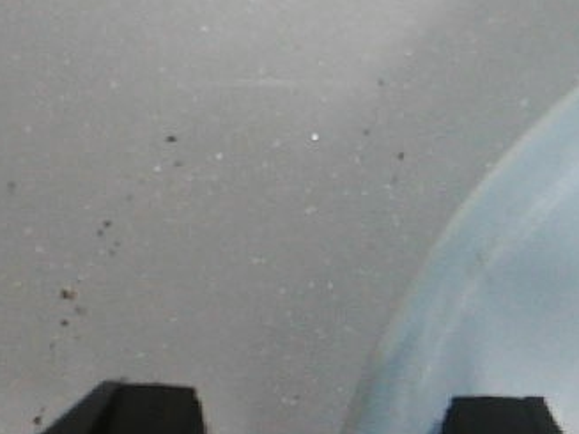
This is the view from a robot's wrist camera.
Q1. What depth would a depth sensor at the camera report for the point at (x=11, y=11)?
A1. About 0.132 metres

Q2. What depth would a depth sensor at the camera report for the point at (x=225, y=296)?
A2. About 0.135 metres

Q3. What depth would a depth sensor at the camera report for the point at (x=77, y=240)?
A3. About 0.134 metres

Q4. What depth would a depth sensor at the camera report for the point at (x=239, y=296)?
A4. About 0.135 metres

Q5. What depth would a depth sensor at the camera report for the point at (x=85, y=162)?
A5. About 0.133 metres

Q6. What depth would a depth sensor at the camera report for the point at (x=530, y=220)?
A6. About 0.131 metres

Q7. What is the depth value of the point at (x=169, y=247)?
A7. About 0.134 metres

